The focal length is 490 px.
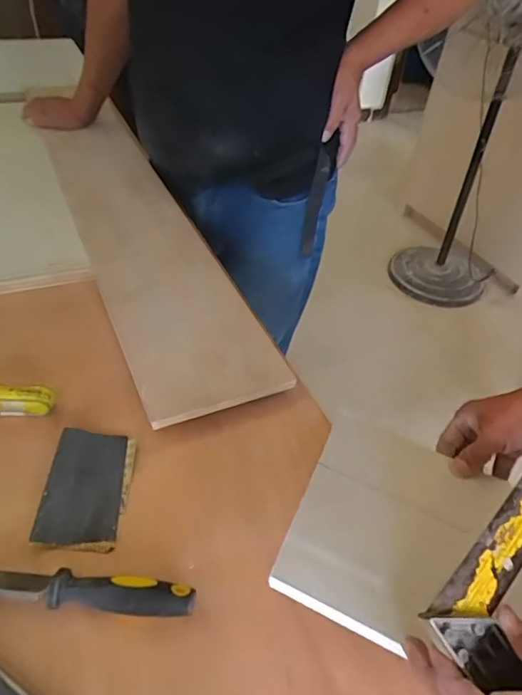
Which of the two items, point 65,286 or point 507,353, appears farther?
point 507,353

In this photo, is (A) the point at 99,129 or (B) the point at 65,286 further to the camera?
(A) the point at 99,129

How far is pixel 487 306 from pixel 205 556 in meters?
1.970

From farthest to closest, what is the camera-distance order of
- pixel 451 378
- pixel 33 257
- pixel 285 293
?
pixel 451 378
pixel 33 257
pixel 285 293

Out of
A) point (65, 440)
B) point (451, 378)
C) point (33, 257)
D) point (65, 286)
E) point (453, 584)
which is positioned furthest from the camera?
point (451, 378)

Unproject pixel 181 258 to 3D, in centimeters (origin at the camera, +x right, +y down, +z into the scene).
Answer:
(-12.0, -13.5, 73.5)

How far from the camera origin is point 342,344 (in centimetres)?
202.4

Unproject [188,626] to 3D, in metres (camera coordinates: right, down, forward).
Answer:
(-0.059, 0.227, 0.396)

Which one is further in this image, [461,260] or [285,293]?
[461,260]

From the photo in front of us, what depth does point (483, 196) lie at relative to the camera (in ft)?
6.303

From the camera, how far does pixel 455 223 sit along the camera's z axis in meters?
2.064

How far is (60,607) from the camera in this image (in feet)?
1.260

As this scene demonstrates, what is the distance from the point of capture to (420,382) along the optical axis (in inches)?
79.90

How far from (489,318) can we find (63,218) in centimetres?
172.2

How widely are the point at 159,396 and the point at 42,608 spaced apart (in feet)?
0.716

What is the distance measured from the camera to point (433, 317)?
6.856 feet

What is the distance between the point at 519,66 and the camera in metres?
1.592

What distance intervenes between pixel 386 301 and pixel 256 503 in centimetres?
172.4

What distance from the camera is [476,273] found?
213.1cm

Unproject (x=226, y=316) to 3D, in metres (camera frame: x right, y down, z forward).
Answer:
(-0.044, -0.039, 0.622)

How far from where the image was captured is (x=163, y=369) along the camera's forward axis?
55.5cm

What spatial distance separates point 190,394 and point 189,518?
0.131 m

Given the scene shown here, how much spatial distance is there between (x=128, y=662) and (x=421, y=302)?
195.4 centimetres
